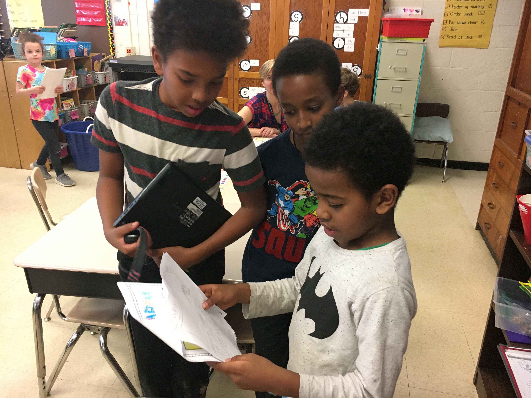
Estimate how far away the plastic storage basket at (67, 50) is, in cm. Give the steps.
Endpoints: (56, 50), (78, 50)
True size ≈ 21.5 cm
Size in the image = 78 - 56 = 22 px
Focal length ≈ 400 px
Depth = focal length · true size / size in the image = 400 · 21.5 / 22 = 390.9 cm
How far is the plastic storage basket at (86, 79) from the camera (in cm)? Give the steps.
Endpoints: (77, 79), (93, 79)
True size ≈ 17.5 cm
Size in the image = 93 - 77 = 16 px
Depth = focal length · true size / size in the image = 400 · 17.5 / 16 = 437.5 cm
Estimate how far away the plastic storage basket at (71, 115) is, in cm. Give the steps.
Endpoints: (62, 123), (81, 106)
True size ≈ 26.6 cm
Size in the image = √((81 - 62)² + (123 - 106)²) = 25 px
Depth = focal length · true size / size in the image = 400 · 26.6 / 25 = 425.6 cm
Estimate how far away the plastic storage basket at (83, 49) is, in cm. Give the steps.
Endpoints: (81, 41), (81, 56)
True size ≈ 16.2 cm
Size in the image = 56 - 41 = 15 px
Depth = focal length · true size / size in the image = 400 · 16.2 / 15 = 432.0 cm
